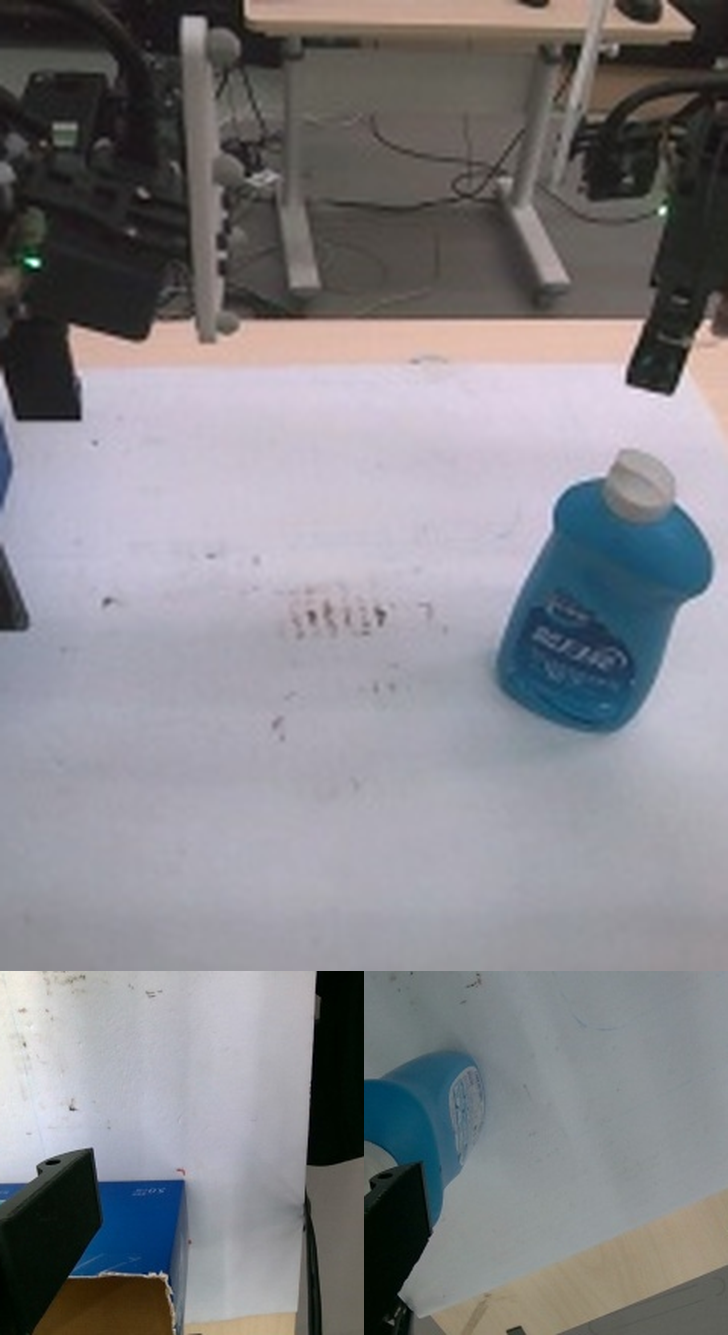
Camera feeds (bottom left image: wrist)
- Which is closer to where the photo was taken from, the box @ (132, 1221) or the surface at (140, 1174)?
- The box @ (132, 1221)
- Which is closer to where the photo was taken from, the surface at (257, 1048) or the surface at (146, 1177)?
- The surface at (257, 1048)
- Which is closer to where the photo was taken from, the surface at (217, 1023) or the surface at (237, 1172)?
- The surface at (217, 1023)
- Which is closer to where the photo was taken from, the surface at (209, 1253) or the surface at (286, 986)?
- The surface at (286, 986)
